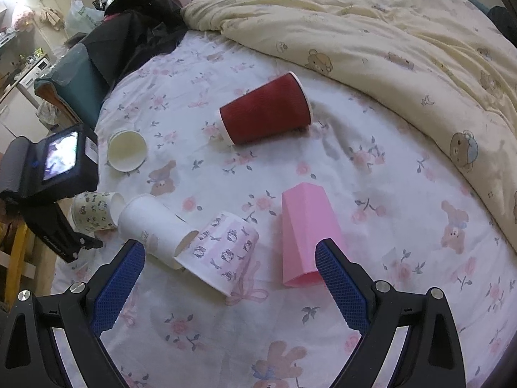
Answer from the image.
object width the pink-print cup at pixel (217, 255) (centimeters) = 6
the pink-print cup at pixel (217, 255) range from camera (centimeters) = 19
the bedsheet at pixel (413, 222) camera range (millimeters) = 186
